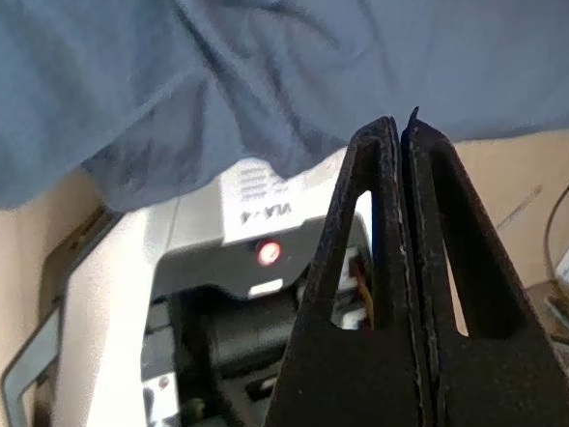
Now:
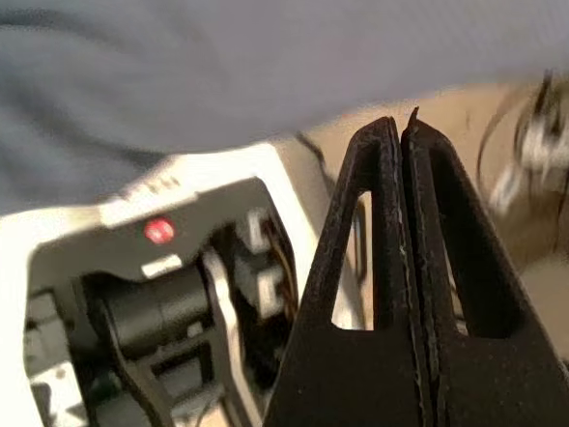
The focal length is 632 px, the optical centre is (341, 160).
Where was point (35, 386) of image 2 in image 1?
[144, 390]
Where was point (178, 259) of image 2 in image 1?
[281, 283]
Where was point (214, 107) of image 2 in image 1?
[384, 106]
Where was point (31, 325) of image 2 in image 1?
[148, 329]
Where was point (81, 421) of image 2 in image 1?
out of view
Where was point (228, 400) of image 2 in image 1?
out of view
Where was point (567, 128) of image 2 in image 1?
out of view
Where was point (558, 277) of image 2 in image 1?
out of view
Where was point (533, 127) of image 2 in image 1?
out of view
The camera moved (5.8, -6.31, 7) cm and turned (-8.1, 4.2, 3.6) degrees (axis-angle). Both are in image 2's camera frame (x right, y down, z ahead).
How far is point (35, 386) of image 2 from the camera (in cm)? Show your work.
In image 1: (144, 390)
Lens distortion: small
Without the rotation = (144, 390) rotated by (8.1, -4.2, -3.6) degrees = (113, 310)
Parallax in x = 113 − 35 = 78 px
Pixels from centre = 113 − 341 = -228 px
Depth = (focal length × move right − pixels from centre × move ahead) / parallax = (632 × 5.8 − (-228) × 7) / 78 = (3665.6 − (-1596)) / 78 = 5261.6 / 78 = 67.5 cm
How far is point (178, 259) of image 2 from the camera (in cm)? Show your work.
In image 1: (281, 283)
Lens distortion: small
Without the rotation = (281, 283) rotated by (8.1, -4.2, -3.6) degrees = (240, 198)
Parallax in x = 240 − 178 = 62 px
Pixels from centre = 240 − 341 = -101 px
Depth = (focal length × move right − pixels from centre × move ahead) / parallax = (632 × 5.8 − (-101) × 7) / 62 = (3665.6 − (-707)) / 62 = 4372.6 / 62 = 70.5 cm
